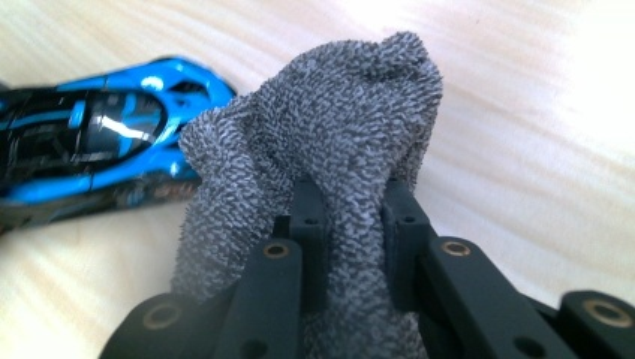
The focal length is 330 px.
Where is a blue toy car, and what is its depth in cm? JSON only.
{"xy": [93, 160], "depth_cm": 13.4}
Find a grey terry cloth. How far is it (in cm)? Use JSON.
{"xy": [334, 123], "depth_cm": 8.2}
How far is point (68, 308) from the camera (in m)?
0.136
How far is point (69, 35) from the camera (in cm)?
20.6
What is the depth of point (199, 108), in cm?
14.6
